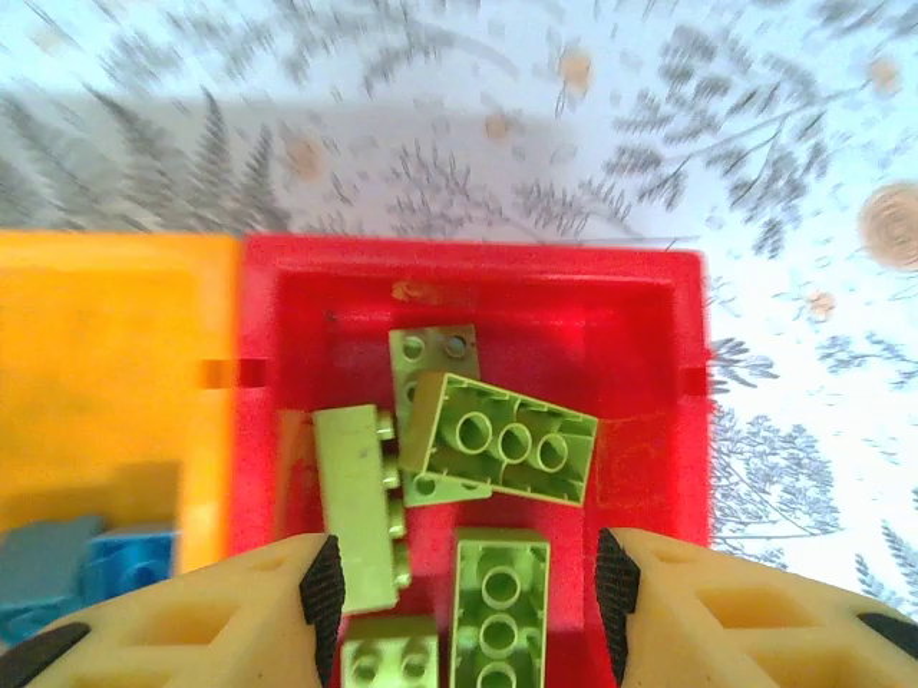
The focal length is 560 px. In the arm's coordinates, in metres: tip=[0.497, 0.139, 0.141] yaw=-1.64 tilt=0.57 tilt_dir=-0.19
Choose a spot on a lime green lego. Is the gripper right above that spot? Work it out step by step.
Lime green lego: at (479, 433)
Where the gripper would land: (444, 482)
Error right in the picture ≈ 0.011 m
Error up in the picture ≈ 0.018 m
Picture right, in the arm's axes = (cos(yaw), sin(yaw)) = (cos(-1.64), sin(-1.64)) = (-0.069, -0.998)
Picture up, in the arm's axes = (-sin(yaw), cos(yaw)) = (0.998, -0.069)
Move = error right * picture right + error up * picture up = 0.011 * (-0.069, -0.998) + 0.018 * (0.998, -0.069) = (0.017, -0.012) m
Target = tip + move = (0.497, 0.139) + (0.017, -0.012) = (0.514, 0.127) m
Distance to move = sqrt(0.017^2 + (-0.012)^2) = 0.021 m
Lined up (within 0.02 m)? 0.021 >= 0.02, so no
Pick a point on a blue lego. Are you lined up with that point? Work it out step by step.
Blue lego: at (43, 555)
Where the gripper would land: (444, 482)
Error right in the picture ≈ -0.130 m
Error up in the picture ≈ -0.018 m
Picture right, in the arm's axes = (cos(yaw), sin(yaw)) = (cos(-1.64), sin(-1.64)) = (-0.069, -0.998)
Picture up, in the arm's axes = (-sin(yaw), cos(yaw)) = (0.998, -0.069)
Move = error right * picture right + error up * picture up = -0.130 * (-0.069, -0.998) + (-0.018) * (0.998, -0.069) = (-0.009, 0.131) m
Target = tip + move = (0.497, 0.139) + (-0.009, 0.131) = (0.488, 0.270) m
Distance to move = sqrt((-0.009)^2 + 0.131^2) = 0.131 m
Lined up (within 0.02 m)? 0.131 >= 0.02, so no
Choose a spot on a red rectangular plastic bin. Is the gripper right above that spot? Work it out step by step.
Red rectangular plastic bin: at (591, 330)
Where the gripper would land: (444, 482)
Error right in the picture ≈ 0.056 m
Error up in the picture ≈ 0.055 m
Picture right, in the arm's axes = (cos(yaw), sin(yaw)) = (cos(-1.64), sin(-1.64)) = (-0.069, -0.998)
Picture up, in the arm's axes = (-sin(yaw), cos(yaw)) = (0.998, -0.069)
Move = error right * picture right + error up * picture up = 0.056 * (-0.069, -0.998) + 0.055 * (0.998, -0.069) = (0.051, -0.060) m
Target = tip + move = (0.497, 0.139) + (0.051, -0.060) = (0.548, 0.079) m
Distance to move = sqrt(0.051^2 + (-0.060)^2) = 0.079 m
Lined up (within 0.02 m)? 0.079 >= 0.02, so no
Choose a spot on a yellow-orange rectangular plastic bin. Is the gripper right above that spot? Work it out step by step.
Yellow-orange rectangular plastic bin: at (119, 323)
Where the gripper would land: (444, 482)
Error right in the picture ≈ -0.118 m
Error up in the picture ≈ 0.060 m
Picture right, in the arm's axes = (cos(yaw), sin(yaw)) = (cos(-1.64), sin(-1.64)) = (-0.069, -0.998)
Picture up, in the arm's axes = (-sin(yaw), cos(yaw)) = (0.998, -0.069)
Move = error right * picture right + error up * picture up = -0.118 * (-0.069, -0.998) + 0.060 * (0.998, -0.069) = (0.068, 0.114) m
Target = tip + move = (0.497, 0.139) + (0.068, 0.114) = (0.565, 0.253) m
Distance to move = sqrt(0.068^2 + 0.114^2) = 0.133 m
Lined up (within 0.02 m)? 0.133 >= 0.02, so no
